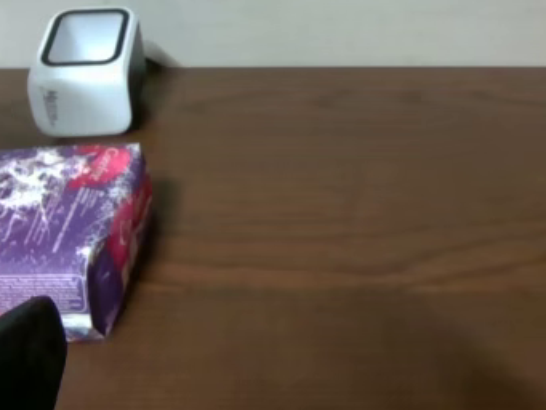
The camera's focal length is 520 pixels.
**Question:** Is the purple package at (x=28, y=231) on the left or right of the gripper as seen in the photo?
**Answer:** Left.

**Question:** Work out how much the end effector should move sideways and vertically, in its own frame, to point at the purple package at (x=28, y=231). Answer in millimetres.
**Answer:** Left: 156 millimetres, then down: 87 millimetres.

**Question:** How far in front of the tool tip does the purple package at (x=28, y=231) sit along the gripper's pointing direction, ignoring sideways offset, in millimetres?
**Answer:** About 163 millimetres.

